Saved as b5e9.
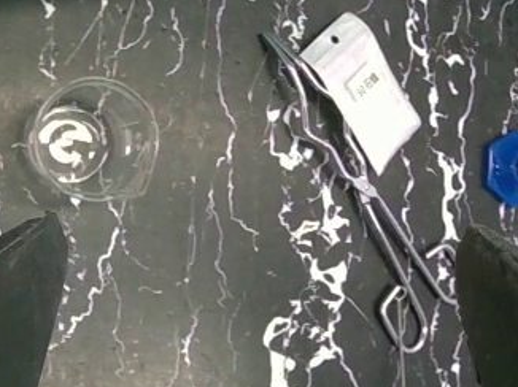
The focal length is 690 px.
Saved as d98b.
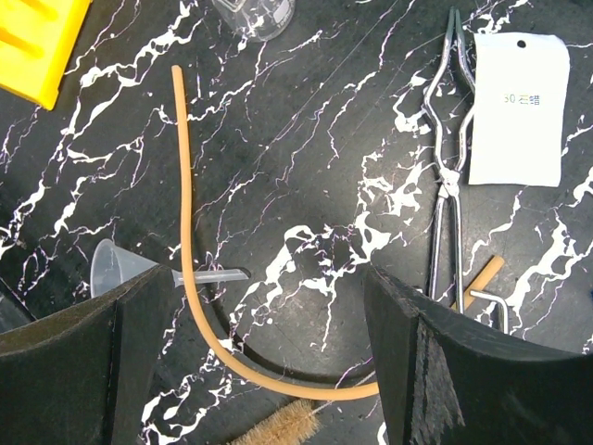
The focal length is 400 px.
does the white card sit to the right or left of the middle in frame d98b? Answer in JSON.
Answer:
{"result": "right"}
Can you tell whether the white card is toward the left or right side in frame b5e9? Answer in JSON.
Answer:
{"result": "right"}
